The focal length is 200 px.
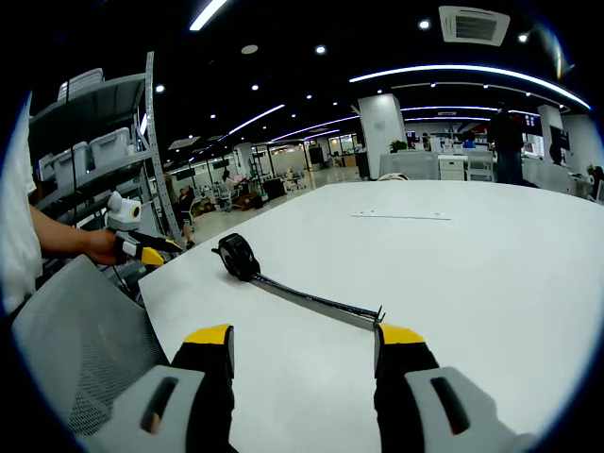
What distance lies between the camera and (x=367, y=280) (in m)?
0.296

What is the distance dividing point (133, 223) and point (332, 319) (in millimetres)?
434

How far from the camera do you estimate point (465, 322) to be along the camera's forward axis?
161 millimetres

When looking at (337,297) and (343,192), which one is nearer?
(337,297)

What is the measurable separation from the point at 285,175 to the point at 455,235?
211.88 inches

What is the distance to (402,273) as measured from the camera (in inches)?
11.36

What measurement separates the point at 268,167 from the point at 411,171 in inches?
202.23

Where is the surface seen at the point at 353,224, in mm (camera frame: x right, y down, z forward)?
(132, -25, 533)

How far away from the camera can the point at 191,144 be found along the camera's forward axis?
4.786 metres

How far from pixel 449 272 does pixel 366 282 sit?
0.461 feet

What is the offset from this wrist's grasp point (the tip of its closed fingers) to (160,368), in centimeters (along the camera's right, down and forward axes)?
(-6.1, -0.8, -7.6)

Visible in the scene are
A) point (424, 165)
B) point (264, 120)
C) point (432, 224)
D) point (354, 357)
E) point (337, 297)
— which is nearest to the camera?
point (354, 357)

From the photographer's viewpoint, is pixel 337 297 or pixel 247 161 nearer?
pixel 337 297

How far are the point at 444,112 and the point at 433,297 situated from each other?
23.815ft

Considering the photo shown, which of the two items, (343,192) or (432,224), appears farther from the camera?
(343,192)

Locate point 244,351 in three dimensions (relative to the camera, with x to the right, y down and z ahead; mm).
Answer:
(-74, 146, 209)

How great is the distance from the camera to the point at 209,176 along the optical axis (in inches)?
211.05

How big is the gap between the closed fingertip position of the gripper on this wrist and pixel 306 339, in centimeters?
11.0

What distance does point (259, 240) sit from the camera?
567 millimetres

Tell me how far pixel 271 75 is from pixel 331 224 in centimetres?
388.1

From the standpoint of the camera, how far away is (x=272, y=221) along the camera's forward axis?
729 millimetres

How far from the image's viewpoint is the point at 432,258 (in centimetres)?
29.9

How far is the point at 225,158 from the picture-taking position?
5.472 meters

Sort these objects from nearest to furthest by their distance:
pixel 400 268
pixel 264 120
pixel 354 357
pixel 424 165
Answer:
pixel 354 357 < pixel 400 268 < pixel 424 165 < pixel 264 120

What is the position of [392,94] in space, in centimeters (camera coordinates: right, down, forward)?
(234.8, -373.0, 404.6)

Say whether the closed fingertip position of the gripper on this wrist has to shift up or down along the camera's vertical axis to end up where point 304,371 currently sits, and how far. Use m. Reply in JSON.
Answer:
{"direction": "down", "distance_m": 0.082}

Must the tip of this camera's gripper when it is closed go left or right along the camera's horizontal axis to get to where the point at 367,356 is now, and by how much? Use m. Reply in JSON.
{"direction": "right", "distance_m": 0.062}
